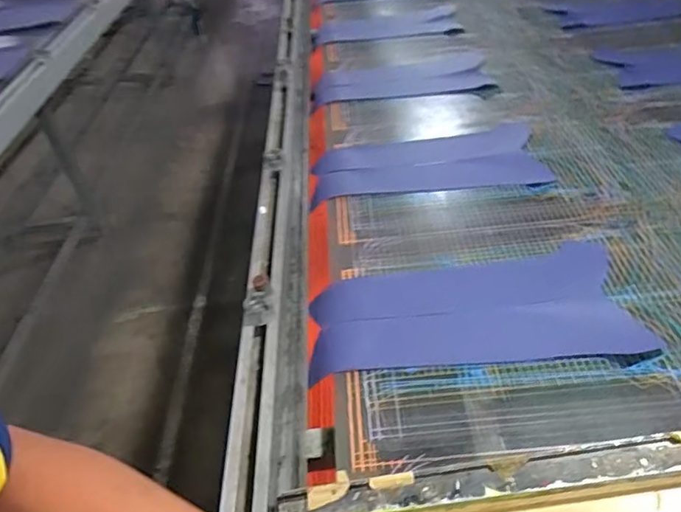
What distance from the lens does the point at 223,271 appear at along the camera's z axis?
2053mm

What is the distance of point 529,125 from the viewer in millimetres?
1118

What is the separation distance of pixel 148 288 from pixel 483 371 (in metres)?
1.720

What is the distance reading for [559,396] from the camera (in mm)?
635

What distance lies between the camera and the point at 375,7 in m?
1.886

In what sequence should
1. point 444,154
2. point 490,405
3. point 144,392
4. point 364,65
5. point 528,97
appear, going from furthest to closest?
1. point 144,392
2. point 364,65
3. point 528,97
4. point 444,154
5. point 490,405

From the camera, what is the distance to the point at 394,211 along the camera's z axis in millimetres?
949

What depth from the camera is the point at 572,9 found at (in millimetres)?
1594

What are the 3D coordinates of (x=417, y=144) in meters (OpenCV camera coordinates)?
(0.165, -0.237, 1.127)

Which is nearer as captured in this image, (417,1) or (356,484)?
(356,484)

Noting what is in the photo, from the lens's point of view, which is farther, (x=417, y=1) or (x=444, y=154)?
(x=417, y=1)

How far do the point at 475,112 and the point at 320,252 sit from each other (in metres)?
0.506

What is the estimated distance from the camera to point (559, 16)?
1.558 m

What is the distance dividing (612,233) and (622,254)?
0.051 meters

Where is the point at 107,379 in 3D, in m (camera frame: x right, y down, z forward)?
(-0.787, 0.419, 1.805)

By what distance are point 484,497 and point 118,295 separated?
1882 millimetres

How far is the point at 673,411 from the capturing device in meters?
0.601

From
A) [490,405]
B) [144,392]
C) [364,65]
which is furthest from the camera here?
[144,392]

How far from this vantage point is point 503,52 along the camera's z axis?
1432 mm

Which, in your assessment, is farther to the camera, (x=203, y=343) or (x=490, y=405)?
(x=203, y=343)

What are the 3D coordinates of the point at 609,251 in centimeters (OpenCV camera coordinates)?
(42.1, -0.8, 81.3)

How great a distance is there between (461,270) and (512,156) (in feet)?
1.121

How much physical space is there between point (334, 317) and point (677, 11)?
1.479m
